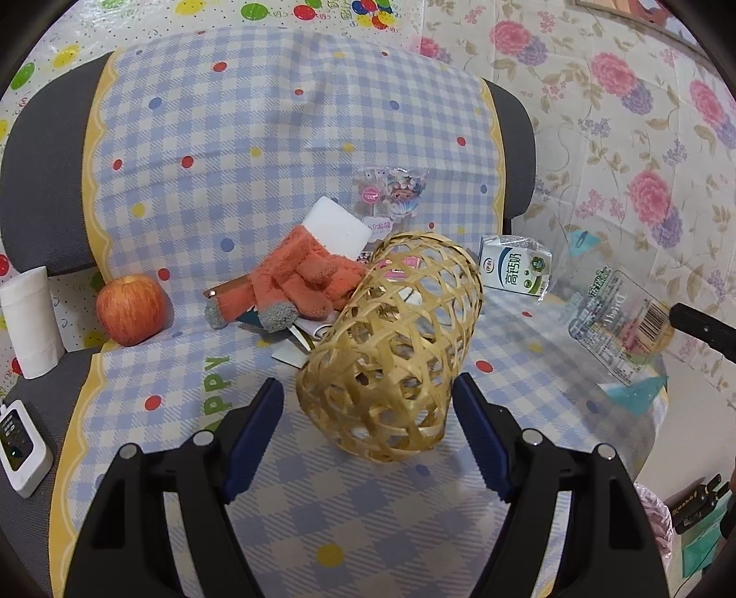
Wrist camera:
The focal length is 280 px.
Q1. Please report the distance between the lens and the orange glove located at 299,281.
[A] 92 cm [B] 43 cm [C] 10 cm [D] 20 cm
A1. D

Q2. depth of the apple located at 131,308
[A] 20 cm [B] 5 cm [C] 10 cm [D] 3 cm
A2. A

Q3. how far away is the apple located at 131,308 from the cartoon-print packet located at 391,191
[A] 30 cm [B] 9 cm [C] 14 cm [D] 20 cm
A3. A

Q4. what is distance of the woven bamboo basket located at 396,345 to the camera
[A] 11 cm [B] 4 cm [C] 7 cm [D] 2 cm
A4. A

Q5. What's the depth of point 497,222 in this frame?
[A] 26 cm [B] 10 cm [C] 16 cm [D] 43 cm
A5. D

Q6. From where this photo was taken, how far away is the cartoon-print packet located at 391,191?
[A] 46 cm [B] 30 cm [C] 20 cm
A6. B

